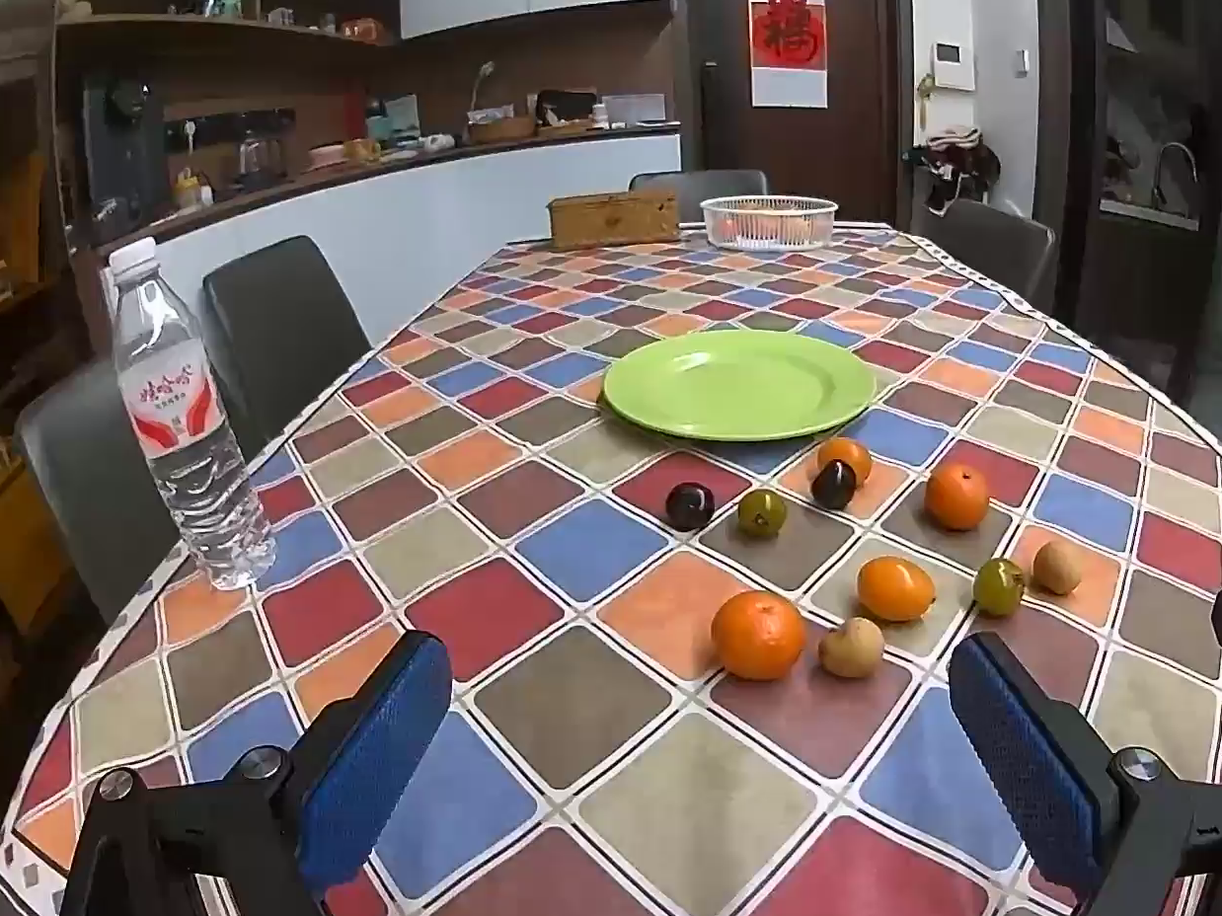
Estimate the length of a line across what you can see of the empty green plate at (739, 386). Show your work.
Real span ~ 22.0 cm
Opposite edges: (602, 381), (878, 390)
Apparent span = sqrt((878 - 602)**2 + (390 - 381)**2) = 276 px
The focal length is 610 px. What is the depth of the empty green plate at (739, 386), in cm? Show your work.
Depth = focal length * real span / apparent span = 610 * 22.0 / 276 = 48.6 cm
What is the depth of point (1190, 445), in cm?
40.6
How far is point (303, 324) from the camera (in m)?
1.01
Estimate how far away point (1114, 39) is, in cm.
158.4
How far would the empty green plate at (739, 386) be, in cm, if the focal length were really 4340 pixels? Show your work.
Depth = focal length * real span / apparent span = 4340 * 22.0 / 276 = 345.9 cm
